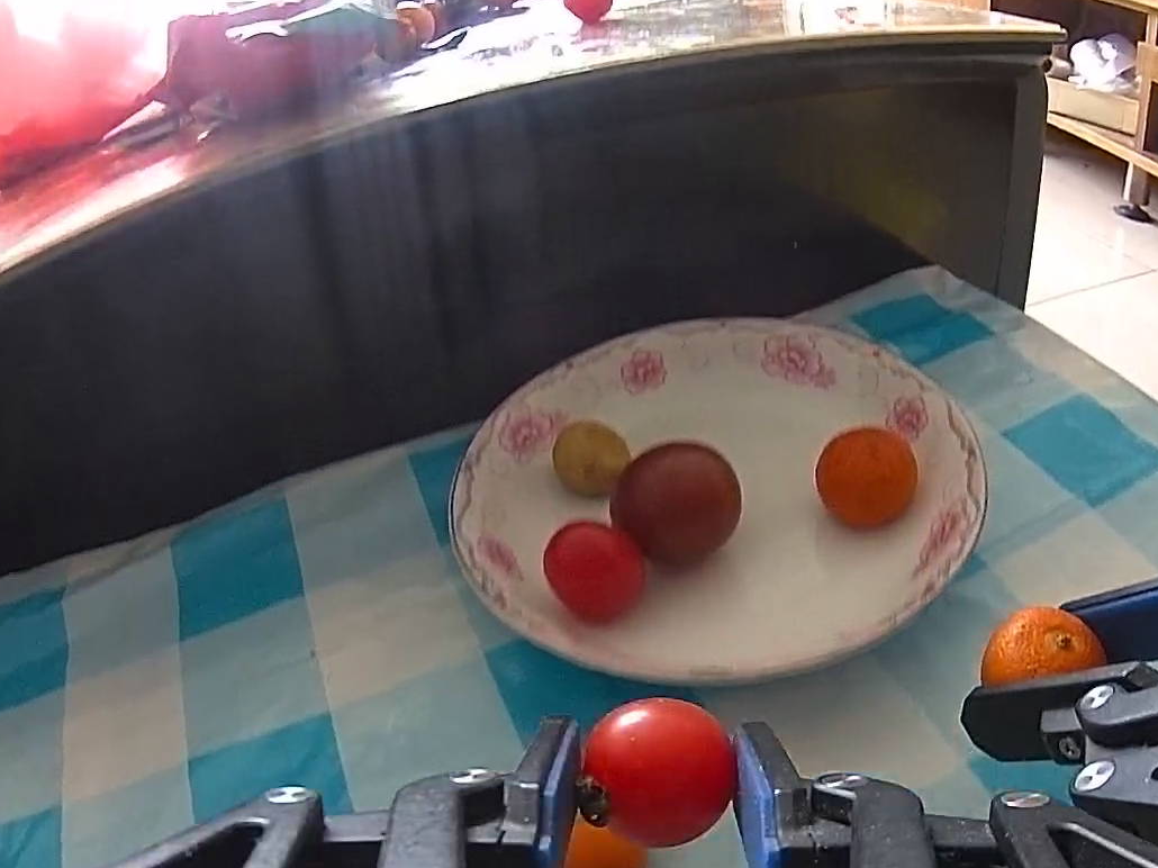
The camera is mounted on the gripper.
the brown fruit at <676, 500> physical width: 3.9 centimeters
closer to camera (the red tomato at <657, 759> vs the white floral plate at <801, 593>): the red tomato
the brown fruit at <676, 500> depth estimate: 26.0 centimeters
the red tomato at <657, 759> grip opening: 2.4 centimeters
